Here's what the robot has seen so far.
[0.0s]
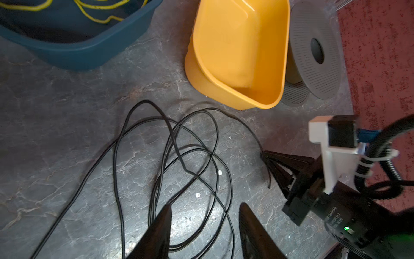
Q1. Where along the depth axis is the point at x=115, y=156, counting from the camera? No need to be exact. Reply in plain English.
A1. The point at x=115, y=156 sits 7in from the camera.

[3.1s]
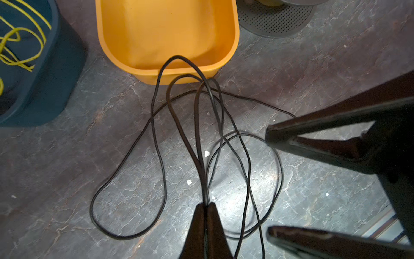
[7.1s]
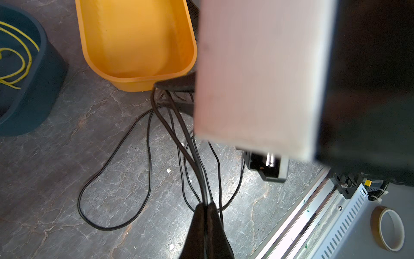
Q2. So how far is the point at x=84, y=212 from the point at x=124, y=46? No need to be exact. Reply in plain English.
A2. The point at x=84, y=212 and the point at x=124, y=46 sit about 11in from each other.

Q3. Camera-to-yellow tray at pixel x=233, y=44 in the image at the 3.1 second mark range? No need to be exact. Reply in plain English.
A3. The z-distance from the camera to the yellow tray at pixel x=233, y=44 in the image at the 3.1 second mark is 7in.

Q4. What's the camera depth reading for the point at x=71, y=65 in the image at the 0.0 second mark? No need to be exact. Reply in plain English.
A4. The point at x=71, y=65 in the image at the 0.0 second mark appears at a camera distance of 6in.

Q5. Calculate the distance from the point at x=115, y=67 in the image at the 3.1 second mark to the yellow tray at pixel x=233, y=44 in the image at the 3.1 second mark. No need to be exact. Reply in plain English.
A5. The straight-line distance between the point at x=115, y=67 in the image at the 3.1 second mark and the yellow tray at pixel x=233, y=44 in the image at the 3.1 second mark is 7in.

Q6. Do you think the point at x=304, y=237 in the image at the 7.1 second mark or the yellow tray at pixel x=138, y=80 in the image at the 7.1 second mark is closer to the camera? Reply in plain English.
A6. Looking at the point at x=304, y=237 in the image at the 7.1 second mark and the yellow tray at pixel x=138, y=80 in the image at the 7.1 second mark, what sits nearer the lens is the yellow tray at pixel x=138, y=80 in the image at the 7.1 second mark.

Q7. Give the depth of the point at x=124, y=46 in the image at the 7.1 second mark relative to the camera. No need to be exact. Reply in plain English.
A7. The range from the camera to the point at x=124, y=46 in the image at the 7.1 second mark is 11in.

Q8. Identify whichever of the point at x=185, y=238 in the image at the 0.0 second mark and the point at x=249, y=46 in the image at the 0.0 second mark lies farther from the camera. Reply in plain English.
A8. Between the point at x=185, y=238 in the image at the 0.0 second mark and the point at x=249, y=46 in the image at the 0.0 second mark, the more distant from the lens is the point at x=249, y=46 in the image at the 0.0 second mark.

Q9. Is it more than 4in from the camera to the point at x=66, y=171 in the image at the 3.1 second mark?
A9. Yes

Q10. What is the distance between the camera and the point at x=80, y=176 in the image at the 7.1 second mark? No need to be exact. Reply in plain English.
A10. The distance between the lens and the point at x=80, y=176 in the image at the 7.1 second mark is 9in.

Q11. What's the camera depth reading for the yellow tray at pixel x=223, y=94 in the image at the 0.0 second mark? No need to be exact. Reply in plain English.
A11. Seen from the camera, the yellow tray at pixel x=223, y=94 in the image at the 0.0 second mark lies at a depth of 8in.

